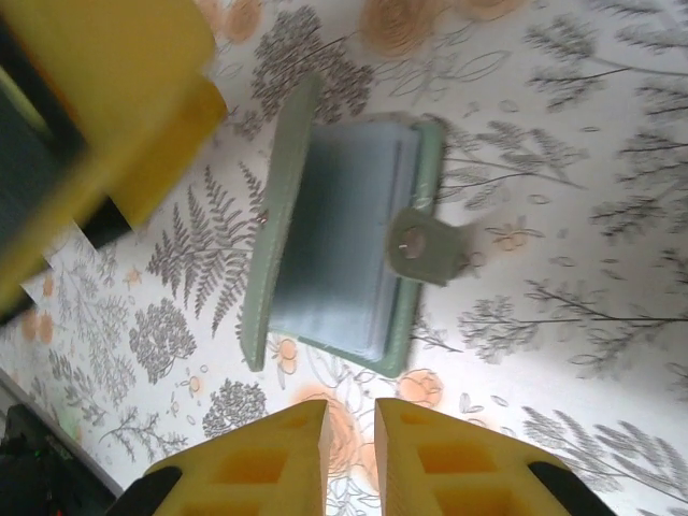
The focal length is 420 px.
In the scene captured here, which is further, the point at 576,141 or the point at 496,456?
the point at 576,141

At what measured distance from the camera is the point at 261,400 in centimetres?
22.2

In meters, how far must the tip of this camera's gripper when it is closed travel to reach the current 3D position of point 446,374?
0.082

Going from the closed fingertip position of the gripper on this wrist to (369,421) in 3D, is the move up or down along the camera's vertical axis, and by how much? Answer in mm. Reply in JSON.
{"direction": "down", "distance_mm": 37}

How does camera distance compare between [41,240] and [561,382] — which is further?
[561,382]

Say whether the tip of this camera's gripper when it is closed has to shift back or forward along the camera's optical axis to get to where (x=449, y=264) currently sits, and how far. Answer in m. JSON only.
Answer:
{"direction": "forward", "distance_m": 0.058}

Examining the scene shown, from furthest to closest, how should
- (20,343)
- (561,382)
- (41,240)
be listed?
1. (20,343)
2. (561,382)
3. (41,240)

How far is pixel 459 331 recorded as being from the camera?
0.163 metres

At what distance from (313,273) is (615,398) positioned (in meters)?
0.124

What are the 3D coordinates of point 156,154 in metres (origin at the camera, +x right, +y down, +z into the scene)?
(-0.071, -0.039, 0.156)

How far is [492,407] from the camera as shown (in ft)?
0.506

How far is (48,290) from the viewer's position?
38.0 centimetres

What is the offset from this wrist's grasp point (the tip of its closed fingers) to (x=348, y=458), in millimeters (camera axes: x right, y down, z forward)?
(0, 55, 96)

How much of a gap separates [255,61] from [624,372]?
0.226 metres

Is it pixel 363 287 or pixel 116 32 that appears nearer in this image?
pixel 116 32

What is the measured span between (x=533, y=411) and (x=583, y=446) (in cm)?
1.8

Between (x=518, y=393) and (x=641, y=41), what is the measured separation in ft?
0.404

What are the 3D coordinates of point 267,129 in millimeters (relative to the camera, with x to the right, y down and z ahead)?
(-43, -69, 226)

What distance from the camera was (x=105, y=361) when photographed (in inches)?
12.48

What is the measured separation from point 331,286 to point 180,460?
0.403 feet

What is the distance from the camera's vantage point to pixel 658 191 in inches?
5.05

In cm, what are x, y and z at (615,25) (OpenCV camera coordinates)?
(8.8, -7.6, 13.6)

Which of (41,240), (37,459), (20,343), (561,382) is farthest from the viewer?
(20,343)

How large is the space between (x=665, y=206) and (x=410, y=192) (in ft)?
0.278

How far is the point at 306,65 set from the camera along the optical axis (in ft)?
0.695

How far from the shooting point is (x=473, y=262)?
160 millimetres

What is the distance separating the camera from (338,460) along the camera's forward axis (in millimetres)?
193
